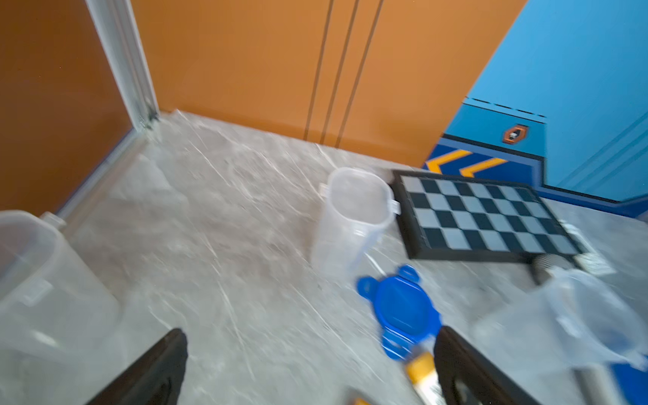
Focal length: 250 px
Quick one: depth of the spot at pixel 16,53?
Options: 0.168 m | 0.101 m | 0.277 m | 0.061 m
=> 0.277 m
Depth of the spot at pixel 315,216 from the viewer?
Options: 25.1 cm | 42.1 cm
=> 42.1 cm
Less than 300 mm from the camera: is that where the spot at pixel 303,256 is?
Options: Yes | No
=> No
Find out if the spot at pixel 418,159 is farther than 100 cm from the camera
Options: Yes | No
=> No
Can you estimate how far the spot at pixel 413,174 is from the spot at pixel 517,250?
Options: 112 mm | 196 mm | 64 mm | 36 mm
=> 196 mm
